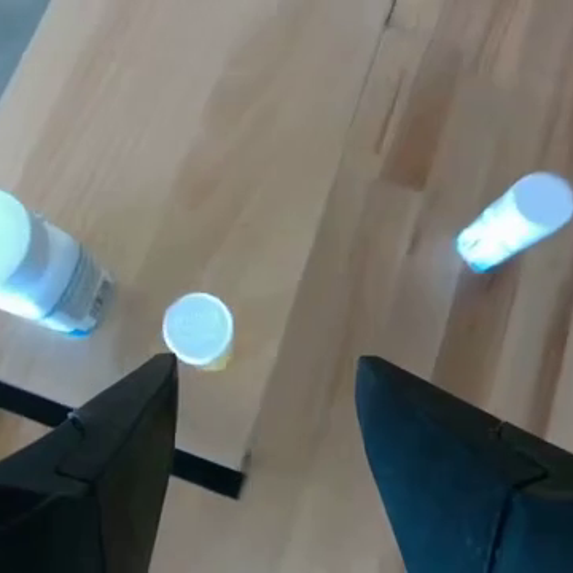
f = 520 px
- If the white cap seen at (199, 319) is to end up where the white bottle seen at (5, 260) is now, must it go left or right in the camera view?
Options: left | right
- left
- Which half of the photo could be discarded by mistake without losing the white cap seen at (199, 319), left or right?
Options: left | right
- right
